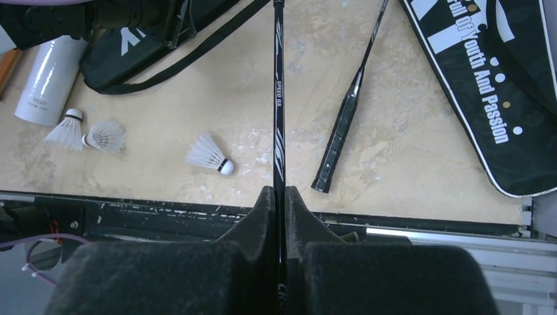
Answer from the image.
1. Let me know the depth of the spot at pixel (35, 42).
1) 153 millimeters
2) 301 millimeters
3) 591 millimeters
2)
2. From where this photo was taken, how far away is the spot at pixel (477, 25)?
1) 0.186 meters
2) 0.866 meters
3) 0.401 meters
3)
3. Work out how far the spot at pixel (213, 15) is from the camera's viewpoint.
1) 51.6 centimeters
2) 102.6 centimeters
1)
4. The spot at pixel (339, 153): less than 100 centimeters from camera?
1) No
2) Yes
2)
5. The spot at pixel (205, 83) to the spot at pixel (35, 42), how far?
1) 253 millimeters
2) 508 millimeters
1)
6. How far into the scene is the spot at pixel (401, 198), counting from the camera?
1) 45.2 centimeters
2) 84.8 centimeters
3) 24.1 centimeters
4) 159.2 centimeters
1)
